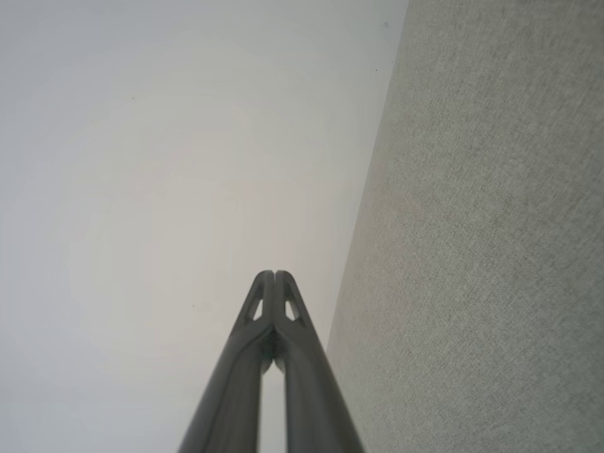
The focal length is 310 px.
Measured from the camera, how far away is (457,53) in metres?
0.212

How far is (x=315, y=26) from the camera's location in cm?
44.0

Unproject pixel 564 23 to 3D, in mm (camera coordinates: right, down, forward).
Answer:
(111, -86, 135)

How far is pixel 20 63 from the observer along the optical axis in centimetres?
38.4

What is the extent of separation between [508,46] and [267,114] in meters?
0.355

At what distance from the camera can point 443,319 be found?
222 mm

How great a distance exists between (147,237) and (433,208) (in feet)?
1.532

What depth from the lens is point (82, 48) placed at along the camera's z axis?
1.299ft

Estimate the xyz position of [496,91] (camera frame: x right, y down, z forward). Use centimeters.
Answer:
(10.5, -7.3, 17.5)

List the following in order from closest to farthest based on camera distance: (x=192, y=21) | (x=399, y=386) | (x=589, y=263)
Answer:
(x=589, y=263)
(x=399, y=386)
(x=192, y=21)

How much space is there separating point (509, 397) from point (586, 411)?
41 mm

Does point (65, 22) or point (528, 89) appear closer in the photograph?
point (528, 89)

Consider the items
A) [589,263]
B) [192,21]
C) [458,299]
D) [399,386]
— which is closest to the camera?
[589,263]

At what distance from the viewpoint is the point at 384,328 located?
0.317 meters

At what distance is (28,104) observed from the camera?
406mm

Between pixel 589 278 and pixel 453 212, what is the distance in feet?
0.293

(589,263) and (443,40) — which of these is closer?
(589,263)

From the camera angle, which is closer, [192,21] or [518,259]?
[518,259]

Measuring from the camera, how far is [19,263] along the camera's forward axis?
494mm

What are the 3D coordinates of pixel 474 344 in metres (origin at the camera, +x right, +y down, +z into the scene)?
(0.102, 0.070, 0.192)

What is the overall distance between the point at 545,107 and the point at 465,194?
0.065 meters

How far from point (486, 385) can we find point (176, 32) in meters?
0.511

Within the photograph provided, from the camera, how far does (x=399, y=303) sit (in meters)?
0.288
